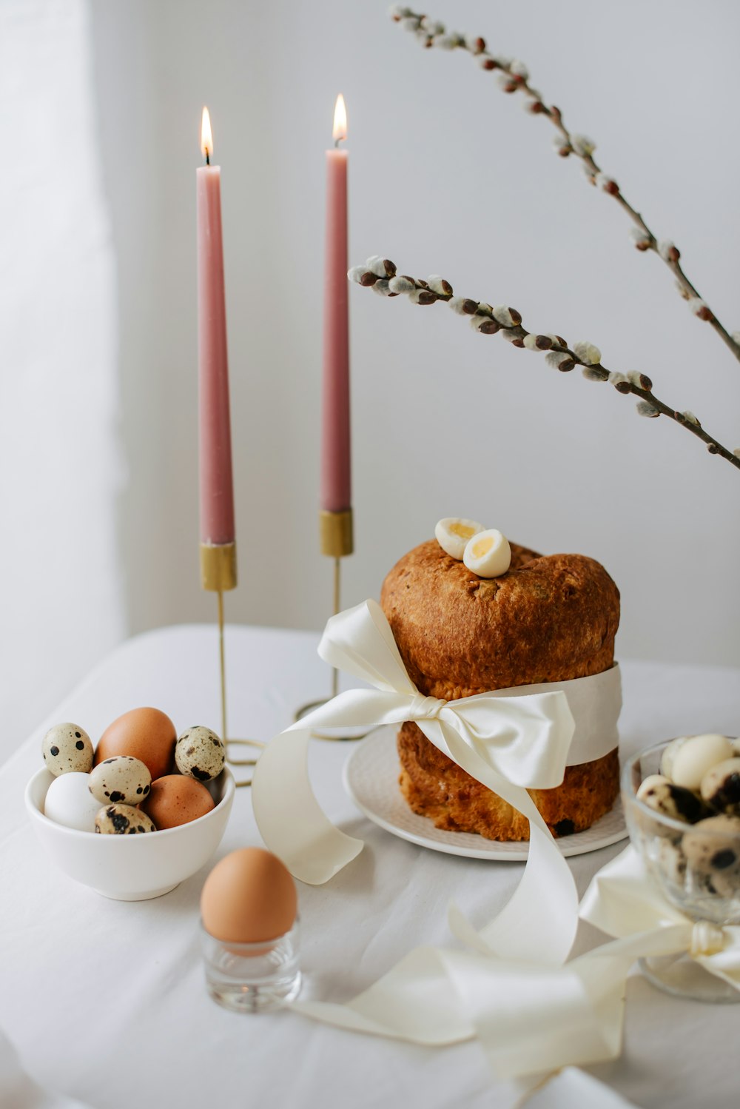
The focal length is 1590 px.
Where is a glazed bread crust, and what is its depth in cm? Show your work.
Pixel: (499, 656)
Edge pixels: (506, 837), (510, 545)
Apparent size = √((510 − 506)² + (837 − 545)²) = 292 px
True size ≈ 15.5 cm
Depth = focal length × true size / apparent size = 1590 × 15.5 / 292 = 84.4 cm
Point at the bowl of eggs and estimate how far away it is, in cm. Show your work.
Pixel: (129, 803)
Edge pixels: (30, 814), (234, 788)
Apparent size = √((234 − 30)² + (814 − 788)²) = 206 px
True size ≈ 10.1 cm
Depth = focal length × true size / apparent size = 1590 × 10.1 / 206 = 78.0 cm
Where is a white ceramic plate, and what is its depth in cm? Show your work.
Pixel: (419, 830)
Edge pixels: (343, 781), (625, 839)
Apparent size = √((625 − 343)² + (839 − 781)²) = 288 px
True size ≈ 15.8 cm
Depth = focal length × true size / apparent size = 1590 × 15.8 / 288 = 87.2 cm
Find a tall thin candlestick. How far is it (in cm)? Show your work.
Pixel: (213, 400)
Edge pixels: (204, 108), (226, 737)
Apparent size = √((226 − 204)² + (737 − 108)²) = 629 px
True size ≈ 35.6 cm
Depth = focal length × true size / apparent size = 1590 × 35.6 / 629 = 90.0 cm
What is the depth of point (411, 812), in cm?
87.7
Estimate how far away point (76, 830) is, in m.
0.768
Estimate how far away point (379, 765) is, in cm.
92.9
